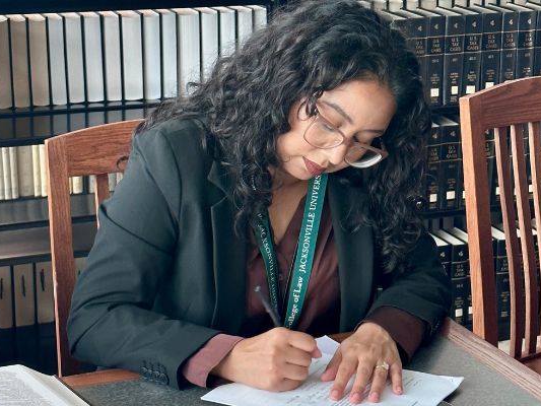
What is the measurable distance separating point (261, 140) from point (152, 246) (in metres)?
0.23

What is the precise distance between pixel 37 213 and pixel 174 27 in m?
0.59

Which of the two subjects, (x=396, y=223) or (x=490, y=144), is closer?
(x=396, y=223)

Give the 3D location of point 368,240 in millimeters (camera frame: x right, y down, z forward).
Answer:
(161, 61, 1683)

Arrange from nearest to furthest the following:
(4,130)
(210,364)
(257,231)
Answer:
(210,364), (257,231), (4,130)

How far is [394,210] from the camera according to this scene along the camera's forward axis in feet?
5.56

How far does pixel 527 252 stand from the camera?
1.84 m

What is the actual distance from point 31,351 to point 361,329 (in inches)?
60.8

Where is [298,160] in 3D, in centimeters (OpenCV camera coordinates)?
(4, -6, 157)

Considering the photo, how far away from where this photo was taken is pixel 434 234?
3.00m

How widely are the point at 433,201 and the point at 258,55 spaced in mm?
1382

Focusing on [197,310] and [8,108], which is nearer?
[197,310]

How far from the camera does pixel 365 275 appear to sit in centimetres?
167

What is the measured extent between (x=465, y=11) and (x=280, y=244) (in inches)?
54.4

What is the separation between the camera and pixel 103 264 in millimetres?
1495

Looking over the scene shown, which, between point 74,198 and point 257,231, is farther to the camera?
point 74,198

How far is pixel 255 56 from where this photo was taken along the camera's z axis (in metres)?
1.63

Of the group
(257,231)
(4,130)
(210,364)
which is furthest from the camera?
(4,130)

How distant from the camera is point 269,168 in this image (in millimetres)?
1637

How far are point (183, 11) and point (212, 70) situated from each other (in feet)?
3.23

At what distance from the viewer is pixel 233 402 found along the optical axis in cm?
129

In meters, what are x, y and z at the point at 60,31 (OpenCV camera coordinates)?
(-0.51, -0.42, 2.54)

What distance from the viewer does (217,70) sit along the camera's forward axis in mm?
1690
